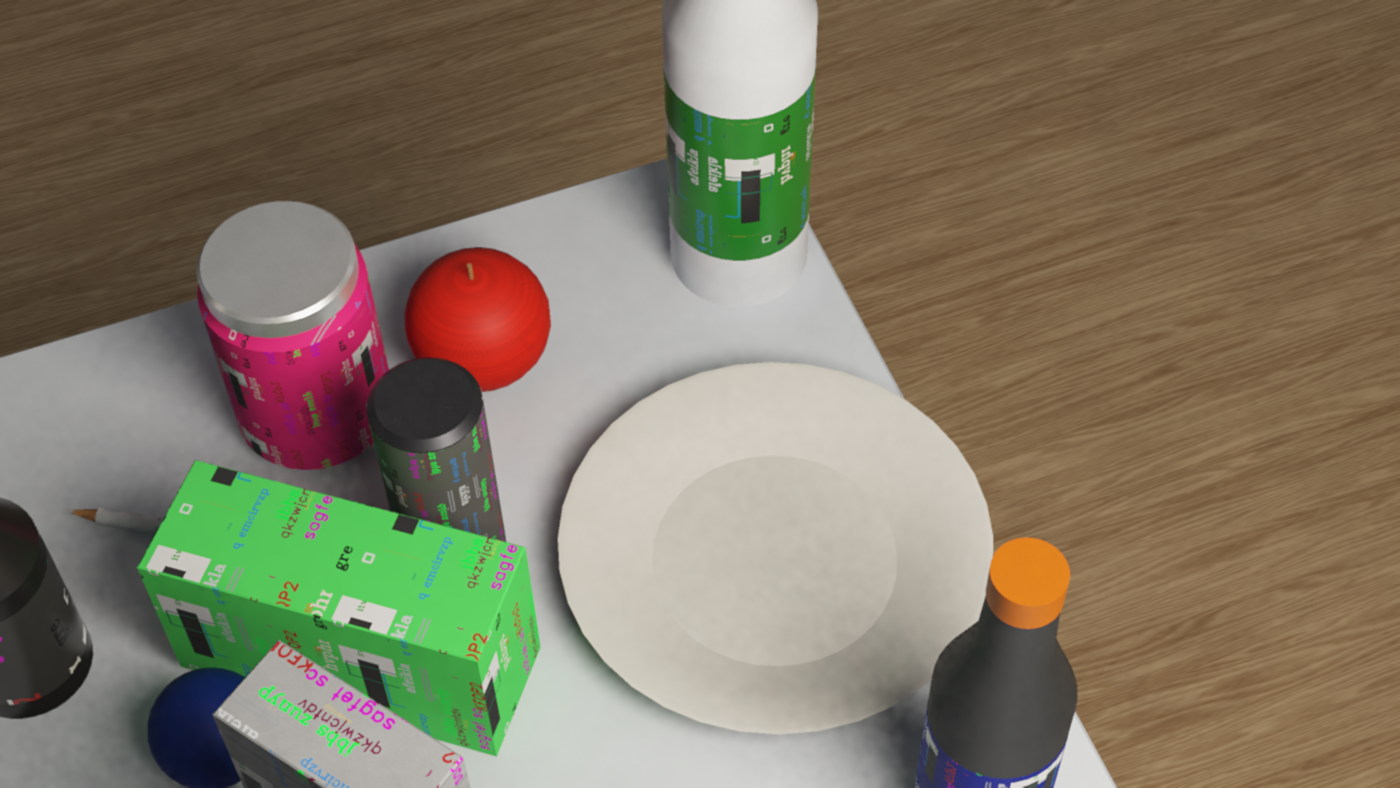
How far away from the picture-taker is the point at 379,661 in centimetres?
97.4

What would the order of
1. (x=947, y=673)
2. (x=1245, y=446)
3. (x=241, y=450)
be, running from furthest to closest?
(x=1245, y=446)
(x=241, y=450)
(x=947, y=673)

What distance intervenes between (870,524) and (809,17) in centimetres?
25.5

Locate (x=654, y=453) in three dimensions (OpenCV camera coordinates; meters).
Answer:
(-0.023, 0.031, 1.104)

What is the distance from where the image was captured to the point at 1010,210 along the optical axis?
2126mm

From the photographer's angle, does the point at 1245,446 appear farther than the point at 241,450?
Yes

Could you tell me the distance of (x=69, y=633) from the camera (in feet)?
3.34

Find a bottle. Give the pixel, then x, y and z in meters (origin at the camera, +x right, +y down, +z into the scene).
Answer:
(1004, 682), at (0.120, 0.113, 0.846)

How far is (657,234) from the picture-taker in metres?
1.21

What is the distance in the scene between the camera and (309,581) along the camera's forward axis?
967 mm

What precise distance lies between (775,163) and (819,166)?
1086mm

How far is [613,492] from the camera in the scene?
108.9 cm

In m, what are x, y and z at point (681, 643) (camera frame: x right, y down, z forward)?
(-0.009, 0.122, 1.047)

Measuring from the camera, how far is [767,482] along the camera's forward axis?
1104 millimetres

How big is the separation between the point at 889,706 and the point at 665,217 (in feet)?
1.11

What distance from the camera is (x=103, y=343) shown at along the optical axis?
1.17 metres

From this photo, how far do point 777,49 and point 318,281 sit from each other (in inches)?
9.65

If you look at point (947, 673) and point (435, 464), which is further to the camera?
point (435, 464)

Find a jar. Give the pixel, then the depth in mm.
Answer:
(292, 332), 1022 mm
